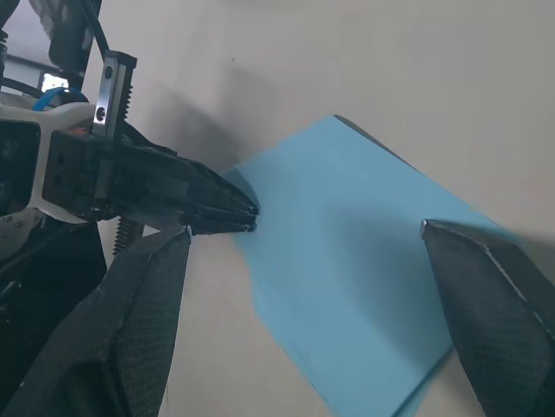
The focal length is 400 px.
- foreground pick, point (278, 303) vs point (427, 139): Point (427, 139).
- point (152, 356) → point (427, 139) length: 3.5 inches.
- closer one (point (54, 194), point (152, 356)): Point (152, 356).
